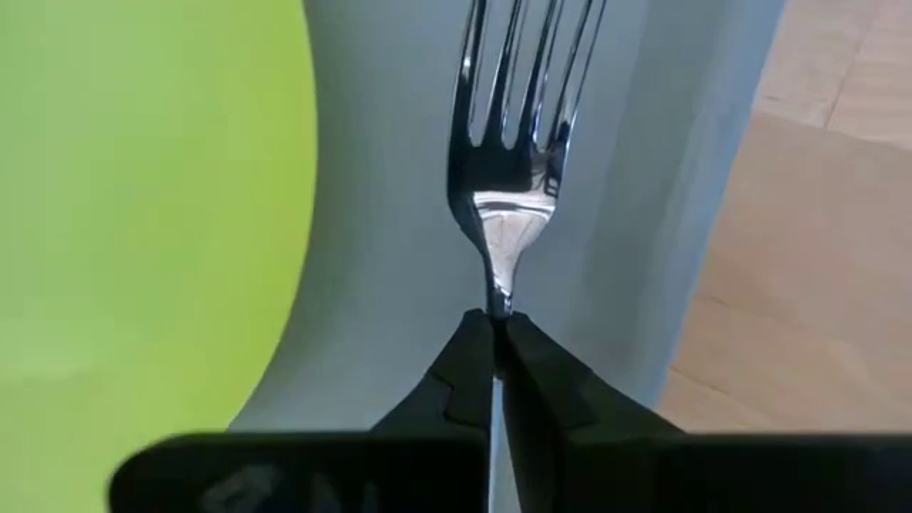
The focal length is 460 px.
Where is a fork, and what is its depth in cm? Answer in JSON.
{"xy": [505, 173], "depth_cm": 9.3}
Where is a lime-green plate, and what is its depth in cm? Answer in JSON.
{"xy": [160, 106], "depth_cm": 12.9}
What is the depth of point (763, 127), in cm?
10.7
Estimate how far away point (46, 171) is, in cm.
14.4
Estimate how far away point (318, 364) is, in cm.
13.8
